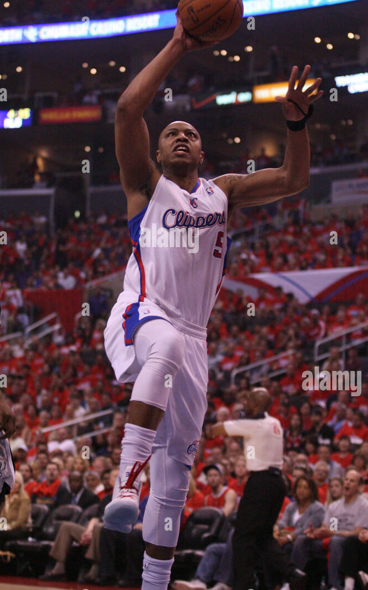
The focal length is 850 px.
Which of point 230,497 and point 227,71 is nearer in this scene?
point 230,497

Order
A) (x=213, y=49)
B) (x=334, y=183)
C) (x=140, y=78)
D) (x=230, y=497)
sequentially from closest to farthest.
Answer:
(x=140, y=78) → (x=230, y=497) → (x=334, y=183) → (x=213, y=49)

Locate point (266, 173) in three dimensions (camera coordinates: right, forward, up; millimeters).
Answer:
(441, 4550, 650)

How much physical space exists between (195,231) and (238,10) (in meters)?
1.14

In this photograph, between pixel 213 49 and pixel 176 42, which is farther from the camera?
pixel 213 49

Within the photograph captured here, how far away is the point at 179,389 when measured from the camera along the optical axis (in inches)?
163

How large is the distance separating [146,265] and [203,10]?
126cm

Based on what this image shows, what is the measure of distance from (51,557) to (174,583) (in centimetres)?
164

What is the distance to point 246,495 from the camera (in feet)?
23.7

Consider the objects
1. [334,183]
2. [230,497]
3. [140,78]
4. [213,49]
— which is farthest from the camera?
[213,49]

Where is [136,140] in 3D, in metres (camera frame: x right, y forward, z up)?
(-0.23, 4.03, 0.73)

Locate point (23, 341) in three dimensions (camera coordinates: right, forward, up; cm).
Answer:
(-350, 1865, -102)

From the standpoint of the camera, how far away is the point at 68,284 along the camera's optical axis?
21.1 m

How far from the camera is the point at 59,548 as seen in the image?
30.4ft

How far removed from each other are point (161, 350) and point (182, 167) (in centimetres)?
107

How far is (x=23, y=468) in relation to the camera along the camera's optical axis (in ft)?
33.8

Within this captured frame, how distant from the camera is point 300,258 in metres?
18.0

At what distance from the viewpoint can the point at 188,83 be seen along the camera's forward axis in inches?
1081

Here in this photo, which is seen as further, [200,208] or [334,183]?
[334,183]

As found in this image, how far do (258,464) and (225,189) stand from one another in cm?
335

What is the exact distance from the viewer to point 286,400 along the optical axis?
40.3 feet

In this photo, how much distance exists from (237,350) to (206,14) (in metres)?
11.2

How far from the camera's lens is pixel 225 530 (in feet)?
27.9
